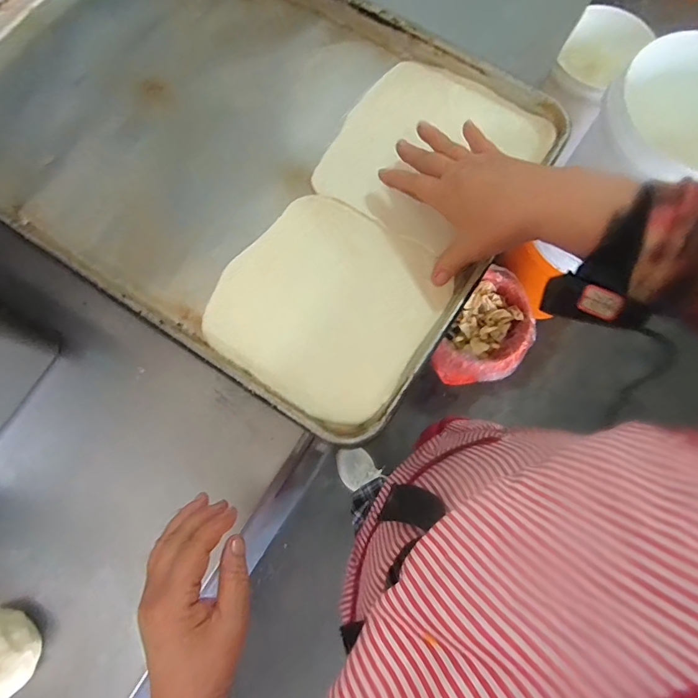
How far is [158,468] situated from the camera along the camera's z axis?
20.41 inches

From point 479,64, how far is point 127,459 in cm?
58.8

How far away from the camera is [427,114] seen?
44.1 centimetres

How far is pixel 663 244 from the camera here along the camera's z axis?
282 mm

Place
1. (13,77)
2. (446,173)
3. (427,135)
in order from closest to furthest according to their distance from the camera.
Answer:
1. (446,173)
2. (427,135)
3. (13,77)

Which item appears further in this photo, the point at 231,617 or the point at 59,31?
the point at 59,31

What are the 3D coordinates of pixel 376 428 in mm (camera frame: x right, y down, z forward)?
(22, 64, 347)

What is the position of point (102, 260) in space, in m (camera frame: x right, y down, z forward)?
(-0.239, -0.086, 0.417)

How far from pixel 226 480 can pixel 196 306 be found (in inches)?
8.90

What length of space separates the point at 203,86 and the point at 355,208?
22.6 centimetres

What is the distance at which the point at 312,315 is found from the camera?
397 millimetres

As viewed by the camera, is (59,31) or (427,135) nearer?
(427,135)

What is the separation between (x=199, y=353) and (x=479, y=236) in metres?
0.250

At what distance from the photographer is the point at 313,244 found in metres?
0.411

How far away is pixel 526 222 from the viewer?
1.032ft

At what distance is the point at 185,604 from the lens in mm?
278

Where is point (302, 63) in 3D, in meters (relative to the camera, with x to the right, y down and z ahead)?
(-0.052, -0.315, 0.475)

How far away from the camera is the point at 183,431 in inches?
20.56

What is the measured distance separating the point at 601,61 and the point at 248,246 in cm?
147.2

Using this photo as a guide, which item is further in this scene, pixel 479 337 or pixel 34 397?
pixel 479 337

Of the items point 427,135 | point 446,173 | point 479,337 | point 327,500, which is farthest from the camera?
point 327,500

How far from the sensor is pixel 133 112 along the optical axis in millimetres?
461

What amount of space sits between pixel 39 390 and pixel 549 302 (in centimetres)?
57.5
